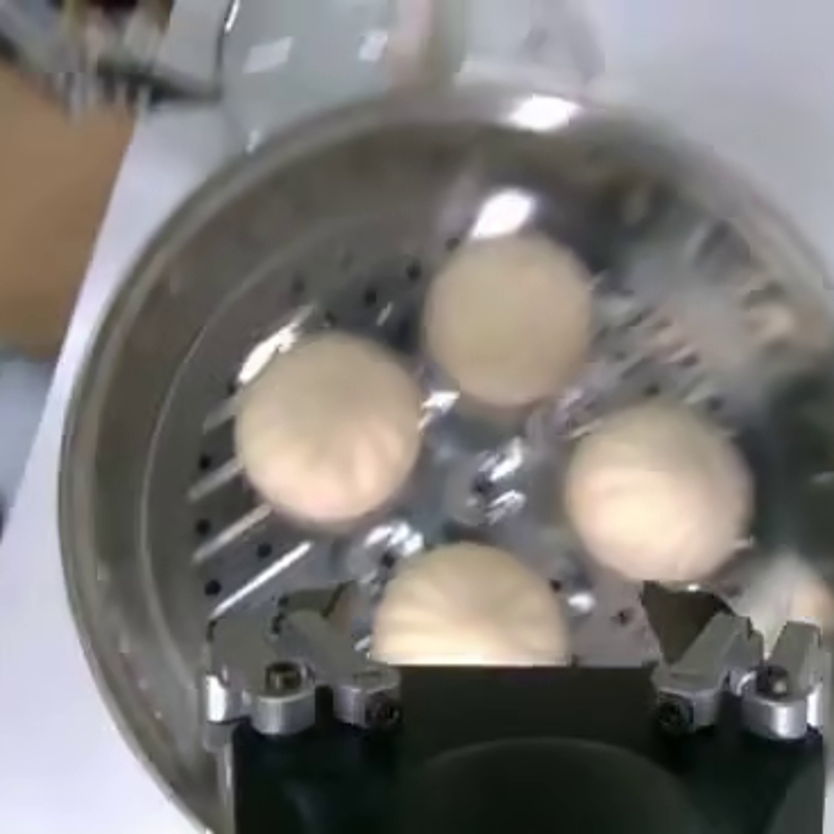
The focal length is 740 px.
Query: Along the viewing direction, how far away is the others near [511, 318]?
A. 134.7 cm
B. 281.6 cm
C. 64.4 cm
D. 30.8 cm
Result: D
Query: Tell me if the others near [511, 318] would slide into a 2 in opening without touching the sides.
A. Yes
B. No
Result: B
